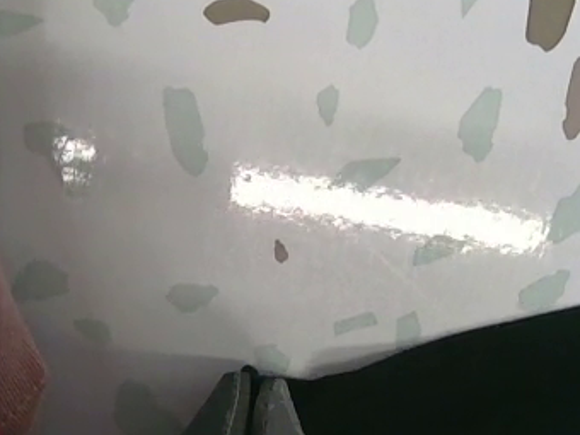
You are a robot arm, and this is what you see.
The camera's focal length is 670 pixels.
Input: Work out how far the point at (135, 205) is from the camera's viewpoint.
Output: 14.8 centimeters.
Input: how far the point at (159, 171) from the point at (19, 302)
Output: 4.2 centimeters.
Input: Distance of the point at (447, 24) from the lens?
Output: 15.8 centimeters.
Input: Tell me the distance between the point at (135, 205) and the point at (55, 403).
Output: 4.8 centimeters.
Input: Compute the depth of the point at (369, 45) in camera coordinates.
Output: 15.5 centimeters.
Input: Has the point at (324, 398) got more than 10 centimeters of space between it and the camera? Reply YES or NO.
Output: YES.
